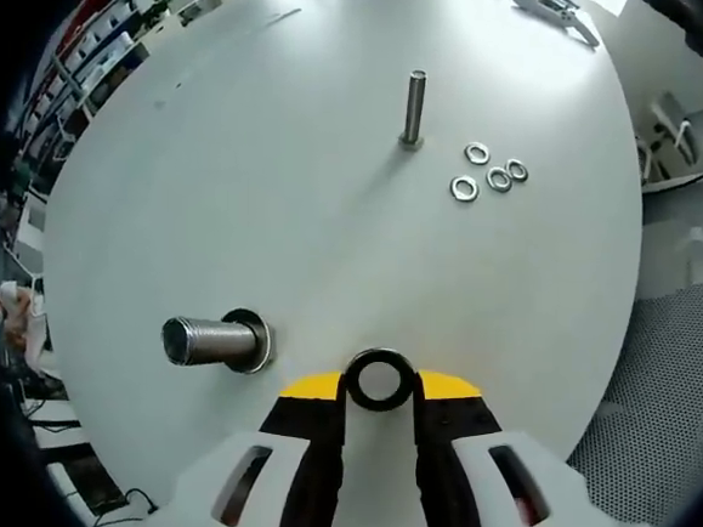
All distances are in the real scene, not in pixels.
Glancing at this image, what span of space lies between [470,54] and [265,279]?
12.25 inches

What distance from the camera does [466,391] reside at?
0.265ft

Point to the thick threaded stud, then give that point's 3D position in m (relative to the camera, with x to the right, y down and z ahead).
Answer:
(213, 341), at (-0.059, 0.033, 0.093)

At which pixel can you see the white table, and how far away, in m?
(334, 231), 0.154 m

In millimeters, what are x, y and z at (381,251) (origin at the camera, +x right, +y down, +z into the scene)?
(17, -7, 148)

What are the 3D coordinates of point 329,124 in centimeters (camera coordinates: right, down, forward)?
(-1.9, -10.7, 17.9)

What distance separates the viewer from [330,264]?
15.0 centimetres

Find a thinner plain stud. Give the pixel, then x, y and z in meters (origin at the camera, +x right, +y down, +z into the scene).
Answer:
(415, 107), at (0.036, -0.092, 0.128)

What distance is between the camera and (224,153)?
0.187 meters

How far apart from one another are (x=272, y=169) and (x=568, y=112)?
11.87 inches

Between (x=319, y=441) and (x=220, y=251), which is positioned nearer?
(x=319, y=441)

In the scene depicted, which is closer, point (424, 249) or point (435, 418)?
point (435, 418)

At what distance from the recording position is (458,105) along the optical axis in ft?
0.565

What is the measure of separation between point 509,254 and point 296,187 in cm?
14.5

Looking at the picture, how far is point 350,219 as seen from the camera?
15.5 centimetres

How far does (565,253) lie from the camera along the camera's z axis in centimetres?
13.1

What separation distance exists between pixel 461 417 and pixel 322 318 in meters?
0.093

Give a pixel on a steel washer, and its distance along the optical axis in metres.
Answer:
(379,380), 0.130 metres

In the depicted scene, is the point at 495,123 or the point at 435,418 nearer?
the point at 435,418

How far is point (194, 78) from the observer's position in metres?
0.250

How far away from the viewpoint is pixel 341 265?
0.149 meters
